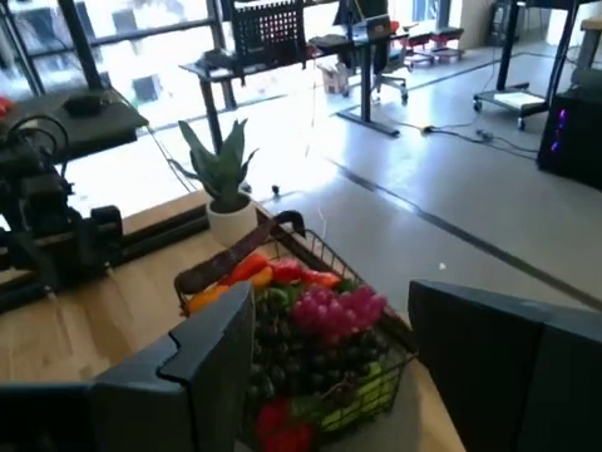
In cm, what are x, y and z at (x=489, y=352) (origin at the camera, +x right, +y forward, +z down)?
(3.3, 7.1, 2.2)

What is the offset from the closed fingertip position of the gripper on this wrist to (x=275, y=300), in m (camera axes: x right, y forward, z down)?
(-0.040, 0.379, 0.071)

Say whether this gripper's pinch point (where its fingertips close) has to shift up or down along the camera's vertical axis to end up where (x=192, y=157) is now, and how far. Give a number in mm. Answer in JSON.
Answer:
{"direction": "up", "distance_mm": 155}

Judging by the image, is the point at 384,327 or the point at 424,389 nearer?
the point at 424,389

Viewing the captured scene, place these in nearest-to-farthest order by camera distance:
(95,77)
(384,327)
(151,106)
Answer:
1. (384,327)
2. (95,77)
3. (151,106)

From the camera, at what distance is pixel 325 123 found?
3732 millimetres

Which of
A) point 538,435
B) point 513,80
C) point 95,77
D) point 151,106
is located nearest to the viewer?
point 538,435

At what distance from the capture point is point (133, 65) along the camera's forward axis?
11.239 feet

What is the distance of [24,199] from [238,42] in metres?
2.053

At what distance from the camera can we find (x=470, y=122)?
11.450 feet

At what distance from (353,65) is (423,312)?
460.5 cm

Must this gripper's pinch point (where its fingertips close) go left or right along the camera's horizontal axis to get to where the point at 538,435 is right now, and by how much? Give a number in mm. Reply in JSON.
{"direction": "right", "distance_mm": 26}

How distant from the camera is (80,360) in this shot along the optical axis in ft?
2.018

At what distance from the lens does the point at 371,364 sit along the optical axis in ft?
1.577

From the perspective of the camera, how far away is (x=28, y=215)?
1.890 ft

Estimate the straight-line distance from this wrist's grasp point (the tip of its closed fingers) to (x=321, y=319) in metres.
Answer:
0.361

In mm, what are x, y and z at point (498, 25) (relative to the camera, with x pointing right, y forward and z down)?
(2450, 5043, -2484)

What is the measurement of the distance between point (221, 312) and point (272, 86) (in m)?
4.458

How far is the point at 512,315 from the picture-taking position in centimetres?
6.9

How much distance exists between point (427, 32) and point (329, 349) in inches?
192.05

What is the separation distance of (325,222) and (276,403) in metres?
2.016

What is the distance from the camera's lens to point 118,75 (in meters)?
3.406

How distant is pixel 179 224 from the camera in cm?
91.4

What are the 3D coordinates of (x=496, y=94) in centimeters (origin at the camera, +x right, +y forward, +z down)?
(178.9, 373.6, -120.3)

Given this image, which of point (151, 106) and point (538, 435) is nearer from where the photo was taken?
point (538, 435)

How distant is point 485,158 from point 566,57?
130.7 cm

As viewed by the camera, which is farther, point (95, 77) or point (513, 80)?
point (513, 80)
